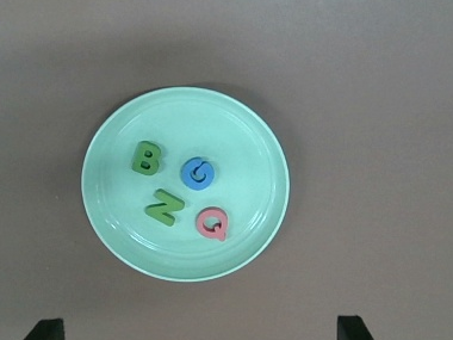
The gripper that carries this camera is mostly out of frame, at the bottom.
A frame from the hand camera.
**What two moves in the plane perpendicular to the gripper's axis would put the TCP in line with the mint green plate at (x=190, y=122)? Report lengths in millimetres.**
26 left and 60 up

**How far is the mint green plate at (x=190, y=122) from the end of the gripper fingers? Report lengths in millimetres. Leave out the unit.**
297

